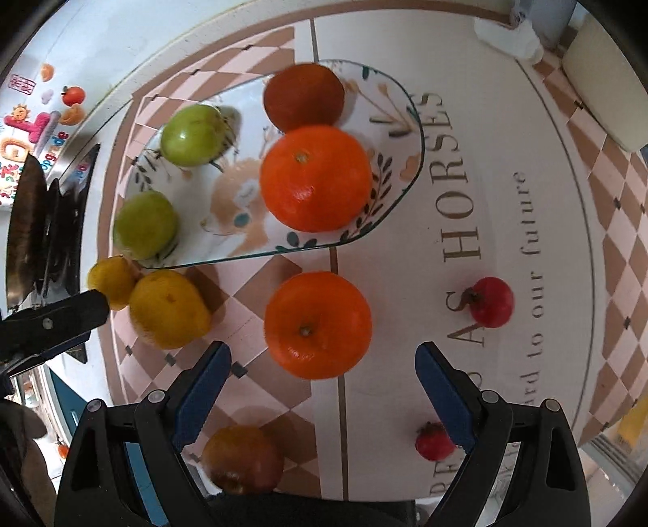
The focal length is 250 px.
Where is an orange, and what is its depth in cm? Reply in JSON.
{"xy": [318, 319], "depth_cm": 12.3}
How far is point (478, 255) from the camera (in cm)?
14.6
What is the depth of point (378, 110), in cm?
15.0
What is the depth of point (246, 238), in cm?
16.8
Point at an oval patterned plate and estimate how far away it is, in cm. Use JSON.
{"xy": [226, 220], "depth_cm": 18.2}
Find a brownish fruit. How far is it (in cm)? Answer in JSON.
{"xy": [241, 460], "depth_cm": 13.3}
